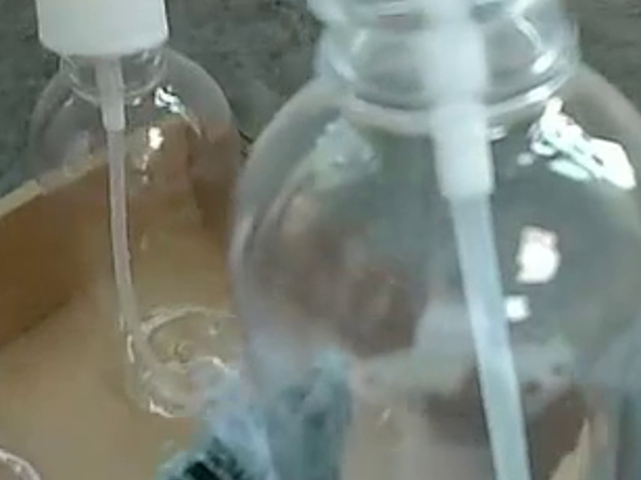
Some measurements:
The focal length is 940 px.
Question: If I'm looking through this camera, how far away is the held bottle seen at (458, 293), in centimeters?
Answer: ~8.7 cm

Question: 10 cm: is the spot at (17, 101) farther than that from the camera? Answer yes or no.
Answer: yes

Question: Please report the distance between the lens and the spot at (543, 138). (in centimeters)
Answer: ~8.6 cm

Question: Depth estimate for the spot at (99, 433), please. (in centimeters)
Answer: ~26.0 cm

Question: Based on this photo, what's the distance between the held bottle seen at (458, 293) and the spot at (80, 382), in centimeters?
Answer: ~20.4 cm

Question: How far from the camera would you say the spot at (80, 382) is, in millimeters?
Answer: ~272 mm

